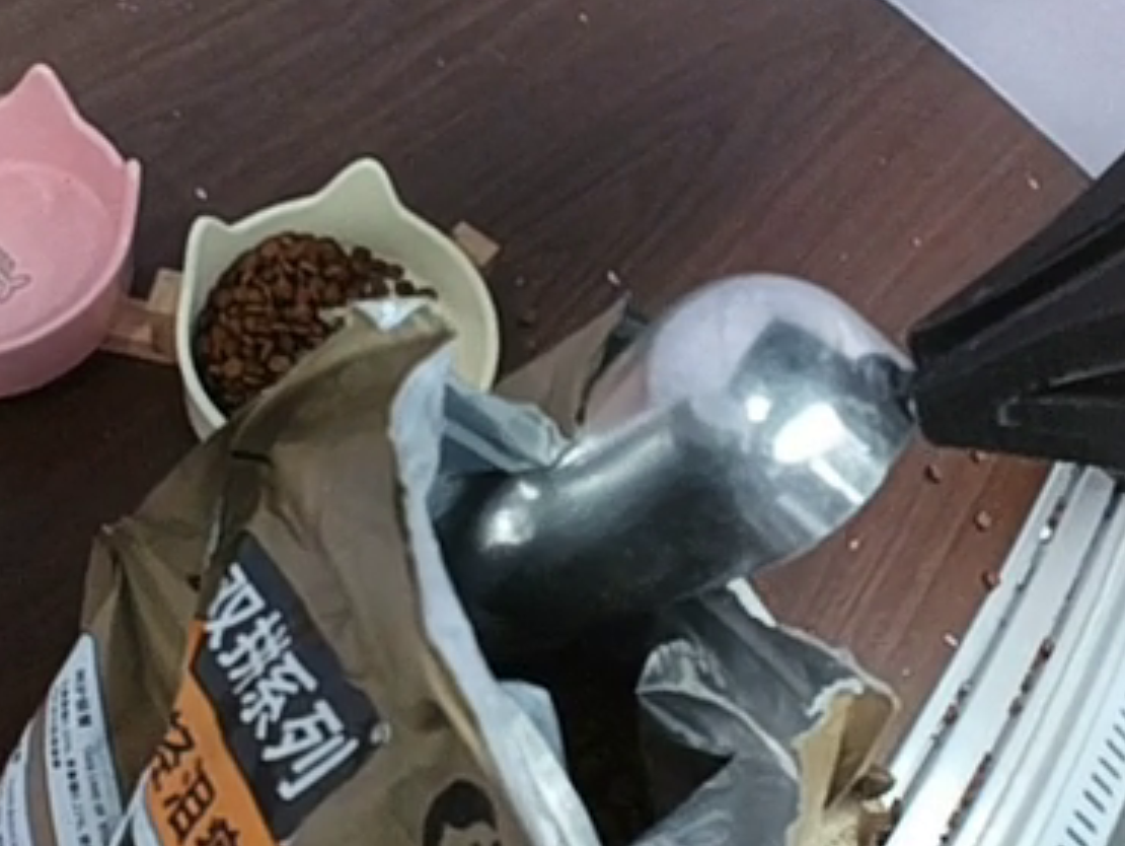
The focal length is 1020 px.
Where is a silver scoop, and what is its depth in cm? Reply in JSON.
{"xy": [749, 421], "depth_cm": 17.2}
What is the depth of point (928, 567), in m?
0.49
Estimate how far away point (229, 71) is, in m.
0.50
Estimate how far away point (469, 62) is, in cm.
55.0
